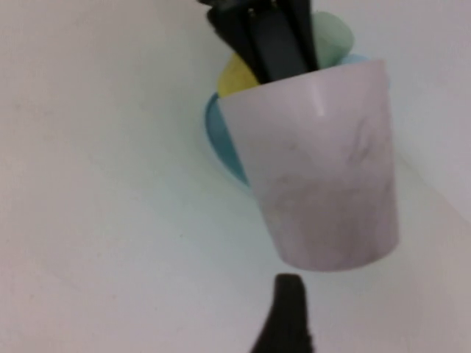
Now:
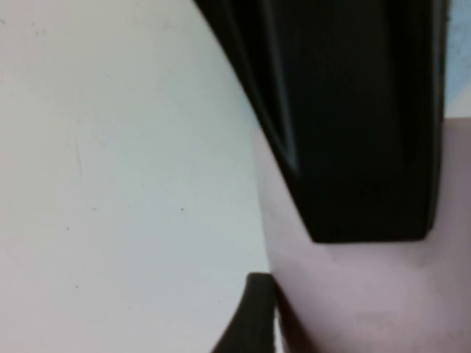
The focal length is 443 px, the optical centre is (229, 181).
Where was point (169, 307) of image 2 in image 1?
[187, 308]
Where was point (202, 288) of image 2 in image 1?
[209, 293]
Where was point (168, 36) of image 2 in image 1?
[155, 112]
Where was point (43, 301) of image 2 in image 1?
[92, 311]
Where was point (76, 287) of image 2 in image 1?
[116, 298]
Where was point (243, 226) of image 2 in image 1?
[231, 246]
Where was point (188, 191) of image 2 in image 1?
[188, 223]
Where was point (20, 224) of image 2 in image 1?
[66, 255]
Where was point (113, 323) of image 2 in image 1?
[148, 324]
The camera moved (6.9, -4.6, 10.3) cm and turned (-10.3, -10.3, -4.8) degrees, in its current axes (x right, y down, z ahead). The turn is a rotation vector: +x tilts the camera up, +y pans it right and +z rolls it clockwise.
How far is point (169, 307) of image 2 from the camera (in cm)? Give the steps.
In image 1: (187, 308)
Lens distortion: small
With the camera's turn undone = (187, 308) rotated by (10.3, 10.3, 4.8) degrees = (260, 224)
Parallax in x = 260 − 169 = 91 px
Pixels from centre = 260 − 229 = 31 px
Depth = (focal length × move right − pixels from centre × move ahead) / parallax = (443 × 6.9 − 31 × 10.3) / 91 = (3056.7 − 319.3) / 91 = 2737.4 / 91 = 30.1 cm
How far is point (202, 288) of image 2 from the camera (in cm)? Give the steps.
In image 1: (209, 293)
Lens distortion: small
With the camera's turn undone = (209, 293) rotated by (10.3, 10.3, 4.8) degrees = (283, 213)
Parallax in x = 283 − 202 = 81 px
Pixels from centre = 283 − 229 = 54 px
Depth = (focal length × move right − pixels from centre × move ahead) / parallax = (443 × 6.9 − 54 × 10.3) / 81 = (3056.7 − 556.2) / 81 = 2500.5 / 81 = 30.9 cm
